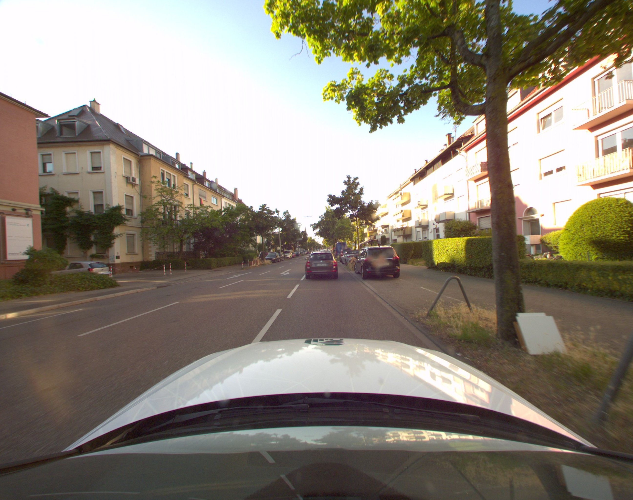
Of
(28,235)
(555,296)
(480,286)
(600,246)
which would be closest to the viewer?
(555,296)

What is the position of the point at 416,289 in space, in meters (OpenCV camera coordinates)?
(3.32, 1.41, 8.27)

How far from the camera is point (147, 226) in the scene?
24573 mm

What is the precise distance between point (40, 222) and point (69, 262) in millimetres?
7772

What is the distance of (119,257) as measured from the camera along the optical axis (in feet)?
71.5

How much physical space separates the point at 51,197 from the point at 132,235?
6.82 m

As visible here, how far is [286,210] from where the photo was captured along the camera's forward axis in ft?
158

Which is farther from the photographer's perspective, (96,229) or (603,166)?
(96,229)

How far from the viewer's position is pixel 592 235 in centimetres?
1014

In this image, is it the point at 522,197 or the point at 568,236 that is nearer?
the point at 568,236

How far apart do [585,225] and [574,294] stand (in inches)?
267

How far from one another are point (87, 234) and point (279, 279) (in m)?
21.0

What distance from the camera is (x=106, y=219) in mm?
20615

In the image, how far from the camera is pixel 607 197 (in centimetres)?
1051

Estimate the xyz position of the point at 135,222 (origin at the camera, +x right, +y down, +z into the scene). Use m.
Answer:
(-18.69, -2.59, 23.89)

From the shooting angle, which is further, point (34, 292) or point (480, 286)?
point (34, 292)

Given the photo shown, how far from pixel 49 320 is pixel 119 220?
61.9ft

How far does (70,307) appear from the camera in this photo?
832 centimetres

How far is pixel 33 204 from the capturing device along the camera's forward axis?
15.5 metres

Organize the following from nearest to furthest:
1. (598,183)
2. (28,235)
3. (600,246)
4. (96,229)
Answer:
(600,246)
(598,183)
(28,235)
(96,229)

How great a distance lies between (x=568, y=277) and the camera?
22.3 feet

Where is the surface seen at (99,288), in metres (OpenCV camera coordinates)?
(-11.44, 2.05, 12.20)

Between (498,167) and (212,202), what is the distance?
43.0 metres
